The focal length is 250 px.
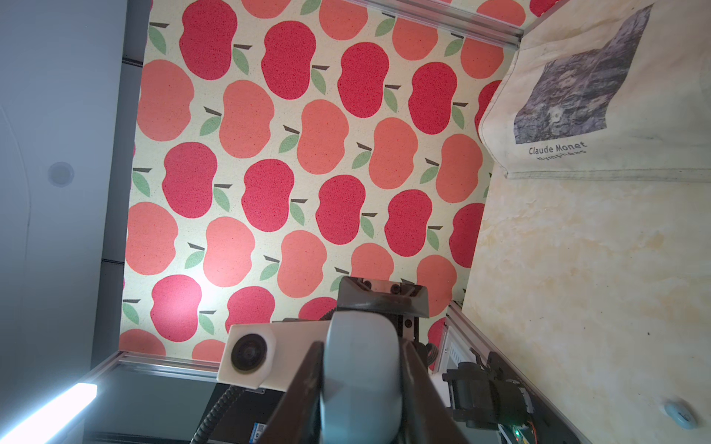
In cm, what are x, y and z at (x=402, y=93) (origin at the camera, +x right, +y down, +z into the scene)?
(12.7, -31.8, 70.2)

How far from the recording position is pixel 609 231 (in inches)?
14.43

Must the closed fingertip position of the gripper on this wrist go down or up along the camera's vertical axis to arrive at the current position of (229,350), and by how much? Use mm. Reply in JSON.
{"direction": "down", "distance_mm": 19}

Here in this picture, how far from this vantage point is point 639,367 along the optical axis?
308mm

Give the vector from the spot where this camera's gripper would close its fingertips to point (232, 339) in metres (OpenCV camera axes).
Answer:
(-0.070, 0.015, 0.044)

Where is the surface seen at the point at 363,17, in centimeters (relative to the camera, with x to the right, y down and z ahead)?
(1.5, -49.8, 67.4)

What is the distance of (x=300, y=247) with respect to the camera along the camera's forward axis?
0.709m

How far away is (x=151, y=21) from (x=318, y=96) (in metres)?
0.438

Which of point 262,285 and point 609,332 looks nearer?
point 609,332

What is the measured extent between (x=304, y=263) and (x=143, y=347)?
493 mm

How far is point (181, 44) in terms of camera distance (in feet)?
2.063

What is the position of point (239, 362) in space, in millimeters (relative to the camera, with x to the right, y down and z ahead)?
(-65, 76, 136)

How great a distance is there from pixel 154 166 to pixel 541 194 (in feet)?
3.000

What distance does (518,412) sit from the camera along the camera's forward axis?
412mm

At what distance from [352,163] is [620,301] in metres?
0.577

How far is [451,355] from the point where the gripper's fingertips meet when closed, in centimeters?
73.6

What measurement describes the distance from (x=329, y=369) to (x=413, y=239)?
683mm

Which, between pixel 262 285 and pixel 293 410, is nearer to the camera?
pixel 293 410

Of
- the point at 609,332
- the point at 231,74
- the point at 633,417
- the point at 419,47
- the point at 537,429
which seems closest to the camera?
the point at 633,417

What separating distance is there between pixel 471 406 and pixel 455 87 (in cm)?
71.1

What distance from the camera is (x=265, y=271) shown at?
706 millimetres

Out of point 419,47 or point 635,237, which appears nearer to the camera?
point 635,237

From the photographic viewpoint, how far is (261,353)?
143 millimetres

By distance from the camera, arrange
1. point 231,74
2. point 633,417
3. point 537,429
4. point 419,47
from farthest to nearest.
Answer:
point 419,47 → point 231,74 → point 537,429 → point 633,417

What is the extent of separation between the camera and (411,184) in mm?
726

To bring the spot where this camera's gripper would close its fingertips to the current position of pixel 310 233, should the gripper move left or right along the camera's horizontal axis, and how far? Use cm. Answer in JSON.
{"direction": "left", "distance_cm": 13.4}

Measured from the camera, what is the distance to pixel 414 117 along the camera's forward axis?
2.335ft
